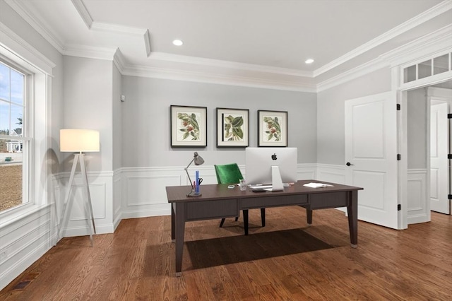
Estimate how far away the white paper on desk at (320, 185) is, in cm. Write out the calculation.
Edge pixels: (303, 184), (333, 186)
Actual size ≈ 36.0 cm
Size in the image = √((333 − 303)² + (186 − 184)²) = 30 px
Focal length ≈ 230 px
Distance = focal length × actual size ÷ size in the image = 230 × 36.0 ÷ 30 = 276.0 cm
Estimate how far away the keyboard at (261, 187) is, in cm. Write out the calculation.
Edge pixels: (249, 186), (272, 187)
Actual size ≈ 26.8 cm
Size in the image = √((272 − 249)² + (187 − 186)²) = 23 px
Distance = focal length × actual size ÷ size in the image = 230 × 26.8 ÷ 23 = 268.0 cm
